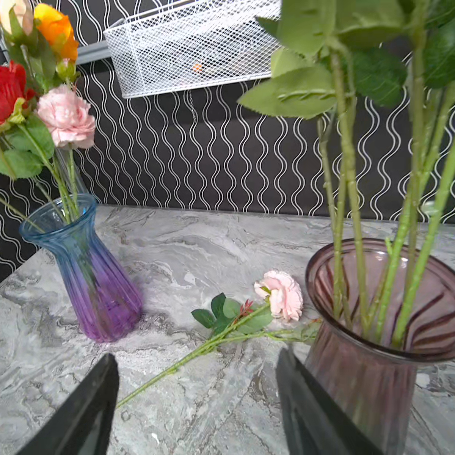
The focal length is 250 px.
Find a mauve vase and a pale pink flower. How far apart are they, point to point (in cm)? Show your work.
Mauve vase: pixel (105, 297), depth ~ 38.6 cm
Pale pink flower: pixel (62, 109), depth ~ 29.9 cm
Difference across the image ~ 23.3 cm
Depth difference = 38.6 - 29.9 = 8.7 cm
Distance = sqrt(difference across the image**2 + depth difference**2) = sqrt(23.3**2 + 8.7**2) = 24.9 cm
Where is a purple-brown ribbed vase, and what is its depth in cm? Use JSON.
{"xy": [365, 373], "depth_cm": 18.0}
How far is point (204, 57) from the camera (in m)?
0.413
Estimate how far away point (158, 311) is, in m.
0.462
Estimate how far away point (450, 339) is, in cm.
15.1
